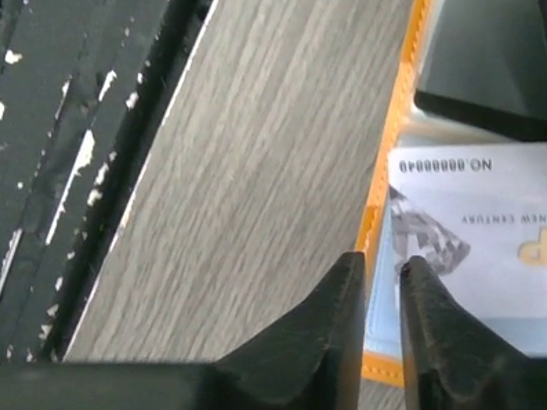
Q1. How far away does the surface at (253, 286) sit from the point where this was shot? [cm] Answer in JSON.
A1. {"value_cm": 19.7}

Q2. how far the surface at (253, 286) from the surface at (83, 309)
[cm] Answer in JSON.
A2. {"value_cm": 5.9}

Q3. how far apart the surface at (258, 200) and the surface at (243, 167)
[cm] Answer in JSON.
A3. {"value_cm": 1.1}

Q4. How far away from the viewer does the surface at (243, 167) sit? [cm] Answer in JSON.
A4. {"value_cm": 18.6}

